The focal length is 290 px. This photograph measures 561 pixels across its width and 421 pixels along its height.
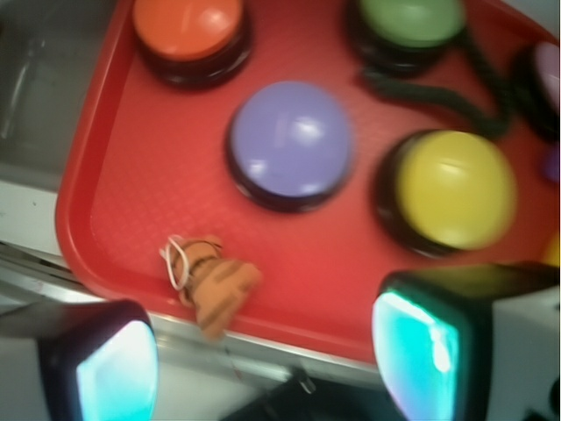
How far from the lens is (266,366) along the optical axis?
0.611 ft

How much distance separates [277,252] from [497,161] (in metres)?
0.15

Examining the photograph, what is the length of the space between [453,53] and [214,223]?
0.732 ft

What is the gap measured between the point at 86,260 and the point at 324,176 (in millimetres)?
159

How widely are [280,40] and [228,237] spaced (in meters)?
0.15

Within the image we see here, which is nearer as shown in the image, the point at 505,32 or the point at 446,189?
the point at 446,189

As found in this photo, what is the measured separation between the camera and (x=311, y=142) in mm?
167

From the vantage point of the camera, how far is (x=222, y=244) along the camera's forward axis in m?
0.20

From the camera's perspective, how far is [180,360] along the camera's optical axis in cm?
18.9

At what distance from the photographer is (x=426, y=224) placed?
0.17 m

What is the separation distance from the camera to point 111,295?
18.0cm

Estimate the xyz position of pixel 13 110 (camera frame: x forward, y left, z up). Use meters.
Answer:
(0.216, 0.207, 0.085)

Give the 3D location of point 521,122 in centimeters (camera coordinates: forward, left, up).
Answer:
(20.7, -19.9, 7.2)

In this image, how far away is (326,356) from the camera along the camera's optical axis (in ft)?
0.60

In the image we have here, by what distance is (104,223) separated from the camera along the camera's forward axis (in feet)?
0.65

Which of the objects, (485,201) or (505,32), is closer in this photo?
(485,201)

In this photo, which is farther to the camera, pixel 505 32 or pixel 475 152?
pixel 505 32

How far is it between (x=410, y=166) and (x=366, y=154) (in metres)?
0.04

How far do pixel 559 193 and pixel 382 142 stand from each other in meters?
0.15

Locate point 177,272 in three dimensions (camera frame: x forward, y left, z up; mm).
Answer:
(168, 52, -34)

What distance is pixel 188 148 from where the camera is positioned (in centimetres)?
20.1
